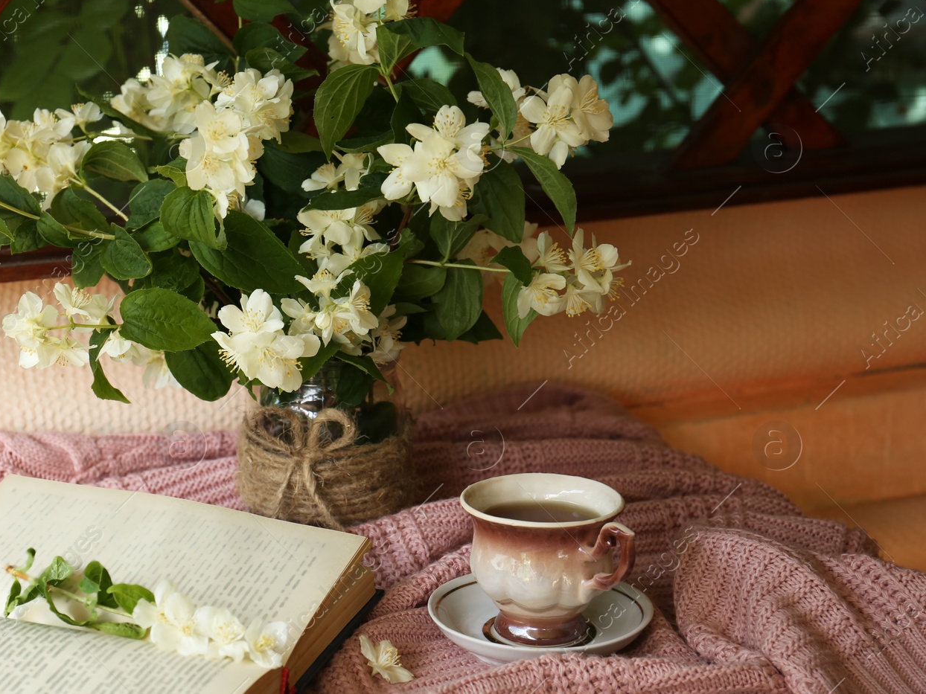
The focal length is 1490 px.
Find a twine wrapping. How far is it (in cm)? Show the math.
Position in the image: (322, 469)
Edge pixels: (239, 457), (413, 481)
Size in the image = √((413 − 239)² + (481 − 457)²) = 176 px
True size ≈ 10.0 cm
Depth = focal length × true size / size in the image = 1490 × 10.0 / 176 = 84.7 cm
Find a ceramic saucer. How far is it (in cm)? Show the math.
Position in the image: (481, 612)
Edge pixels: (431, 617), (647, 622)
Size in the image = √((647 − 431)² + (622 − 617)²) = 216 px
True size ≈ 11.2 cm
Depth = focal length × true size / size in the image = 1490 × 11.2 / 216 = 77.3 cm
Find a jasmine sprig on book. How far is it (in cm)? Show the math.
Position in the image: (147, 612)
Edge pixels: (4, 569), (283, 650)
Size in the image = √((283 − 4)² + (650 − 569)²) = 291 px
True size ≈ 13.4 cm
Depth = focal length × true size / size in the image = 1490 × 13.4 / 291 = 68.6 cm
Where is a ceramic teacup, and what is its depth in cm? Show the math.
Position in the image: (546, 551)
Edge pixels: (543, 474), (550, 646)
Size in the image = √((550 − 543)² + (646 − 474)²) = 172 px
True size ≈ 8.4 cm
Depth = focal length × true size / size in the image = 1490 × 8.4 / 172 = 72.8 cm
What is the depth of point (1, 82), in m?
1.038
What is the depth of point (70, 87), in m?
1.052
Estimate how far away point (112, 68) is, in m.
1.063
